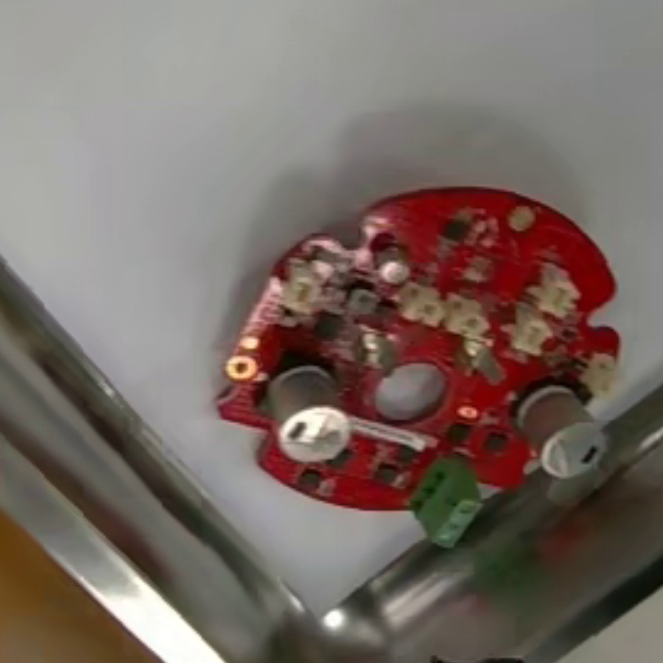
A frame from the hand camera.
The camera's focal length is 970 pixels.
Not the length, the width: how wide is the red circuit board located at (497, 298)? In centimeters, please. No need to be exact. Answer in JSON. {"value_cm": 9}
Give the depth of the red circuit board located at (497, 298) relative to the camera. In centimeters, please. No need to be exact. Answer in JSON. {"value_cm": 22}
